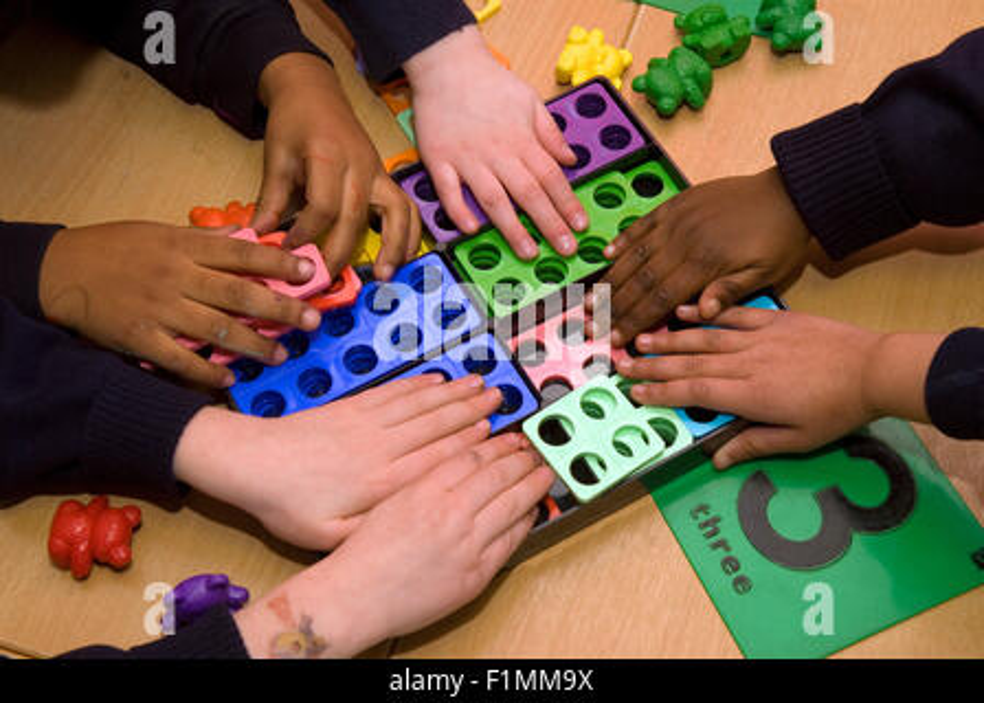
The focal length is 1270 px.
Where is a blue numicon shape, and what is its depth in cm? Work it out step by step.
Pixel: (361, 341)
Opposite edges: (236, 405), (462, 288)
Size in pixels = sqrt((462 - 236)^2 + (405 - 288)^2) = 254 px
Actual size ≈ 9.9 cm
Depth = focal length * actual size / size in pixels = 1270 * 9.9 / 254 = 49.5 cm
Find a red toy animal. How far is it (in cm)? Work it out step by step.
Pixel: (91, 534)
Opposite edges: (49, 548), (139, 521)
Size in pixels = sqrt((139 - 49)^2 + (548 - 521)^2) = 94 px
Actual size ≈ 3.4 cm
Depth = focal length * actual size / size in pixels = 1270 * 3.4 / 94 = 45.9 cm
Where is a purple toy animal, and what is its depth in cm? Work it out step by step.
Pixel: (200, 598)
Opposite edges: (165, 611), (240, 587)
Size in pixels = sqrt((240 - 165)^2 + (611 - 587)^2) = 79 px
Actual size ≈ 2.8 cm
Depth = focal length * actual size / size in pixels = 1270 * 2.8 / 79 = 45.0 cm
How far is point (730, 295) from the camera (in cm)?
49.5
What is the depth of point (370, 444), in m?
0.464
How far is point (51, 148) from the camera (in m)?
0.540
